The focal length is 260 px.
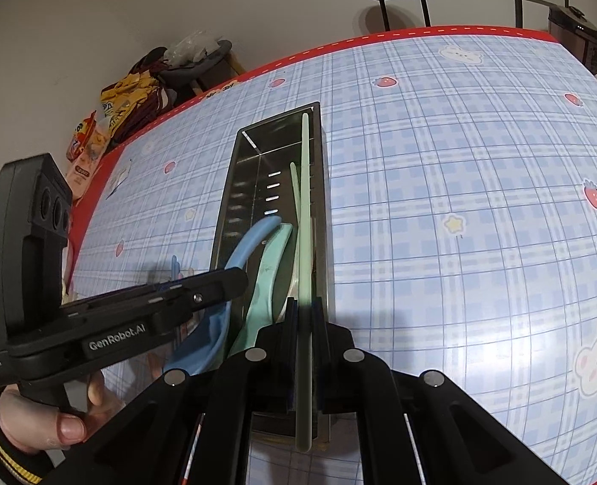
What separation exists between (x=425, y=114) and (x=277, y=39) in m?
1.060

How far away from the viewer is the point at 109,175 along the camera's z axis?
1.811 feet

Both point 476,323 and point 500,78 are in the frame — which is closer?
point 476,323

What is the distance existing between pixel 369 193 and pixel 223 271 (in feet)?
0.451

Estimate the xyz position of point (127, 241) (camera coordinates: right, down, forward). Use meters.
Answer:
(-0.273, 0.000, 0.355)

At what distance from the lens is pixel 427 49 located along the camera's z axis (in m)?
0.271

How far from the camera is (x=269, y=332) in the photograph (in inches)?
3.62

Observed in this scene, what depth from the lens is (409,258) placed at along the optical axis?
0.180 metres

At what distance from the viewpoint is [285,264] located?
0.193 metres

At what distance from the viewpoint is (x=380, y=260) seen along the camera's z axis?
189 mm

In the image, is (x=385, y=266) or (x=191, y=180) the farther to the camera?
(x=191, y=180)

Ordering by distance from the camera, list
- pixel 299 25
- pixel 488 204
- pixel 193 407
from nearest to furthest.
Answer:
pixel 193 407, pixel 488 204, pixel 299 25

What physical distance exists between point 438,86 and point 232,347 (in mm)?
336

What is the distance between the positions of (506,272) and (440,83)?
23.2cm

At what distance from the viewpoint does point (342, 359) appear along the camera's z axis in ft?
0.253

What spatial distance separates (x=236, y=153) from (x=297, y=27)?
3.400 feet

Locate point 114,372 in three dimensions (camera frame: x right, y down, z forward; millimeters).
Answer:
(-251, 178, 257)

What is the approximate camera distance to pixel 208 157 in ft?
1.134

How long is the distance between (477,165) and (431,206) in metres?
0.064

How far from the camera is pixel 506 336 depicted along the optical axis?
0.126 metres

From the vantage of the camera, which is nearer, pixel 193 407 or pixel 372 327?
pixel 193 407

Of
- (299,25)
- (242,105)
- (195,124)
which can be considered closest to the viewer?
(242,105)

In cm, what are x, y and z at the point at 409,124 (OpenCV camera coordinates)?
(11.2, -11.9, 22.8)
